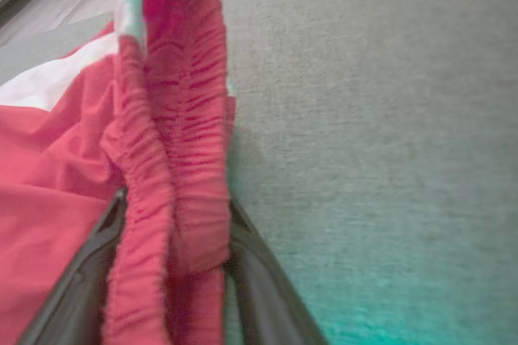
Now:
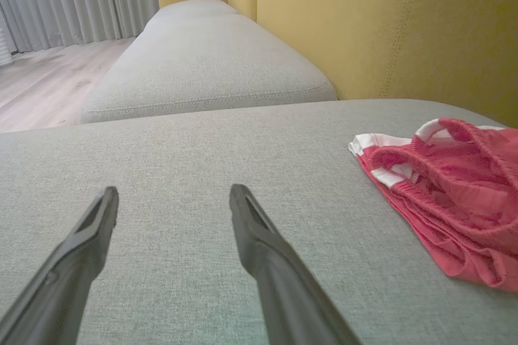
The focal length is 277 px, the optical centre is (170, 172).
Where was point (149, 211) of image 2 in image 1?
[356, 101]
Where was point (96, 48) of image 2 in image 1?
out of view
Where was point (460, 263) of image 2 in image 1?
out of view
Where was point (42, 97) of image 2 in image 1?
[103, 1]
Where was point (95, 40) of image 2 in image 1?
out of view
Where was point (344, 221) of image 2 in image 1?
out of view
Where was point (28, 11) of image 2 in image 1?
out of view
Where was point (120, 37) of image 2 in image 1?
out of view
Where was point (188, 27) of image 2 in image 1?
out of view
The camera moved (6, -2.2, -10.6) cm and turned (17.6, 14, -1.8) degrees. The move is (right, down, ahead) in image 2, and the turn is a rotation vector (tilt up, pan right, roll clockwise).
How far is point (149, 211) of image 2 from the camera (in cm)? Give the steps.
Match in image 1: (356, 101)
Lens distortion: small
Corrected for the turn = (356, 101) rotated by (-17.6, -14, 1.8) degrees = (267, 195)
Parallax in x = 267 − 149 = 118 px
Pixels from centre = 267 − 170 = 97 px
Depth = (focal length × move right − pixels from centre × move ahead) / parallax = (277 × 6 − 97 × (-10.6)) / 118 = (1662 − (-1028.2)) / 118 = 2690.2 / 118 = 22.8 cm
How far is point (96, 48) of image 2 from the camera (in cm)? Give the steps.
Match in image 1: out of view, so can't triangulate
Estimated depth ≈ 309.4 cm
